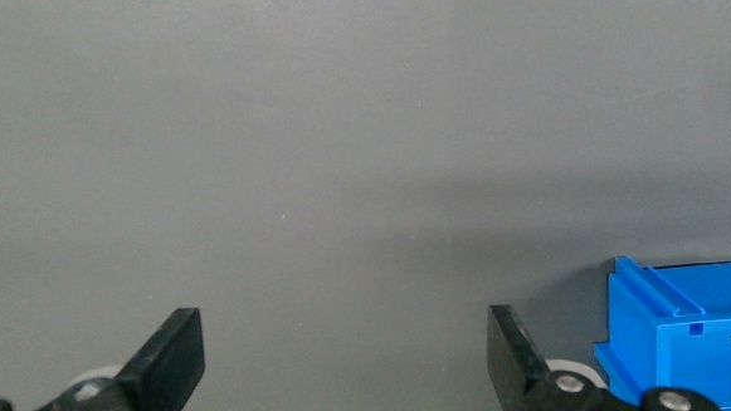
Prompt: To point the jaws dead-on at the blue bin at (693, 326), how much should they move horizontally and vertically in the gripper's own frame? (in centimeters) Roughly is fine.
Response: right 31; down 12

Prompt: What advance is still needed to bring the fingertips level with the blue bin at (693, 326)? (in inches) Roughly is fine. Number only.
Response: 11

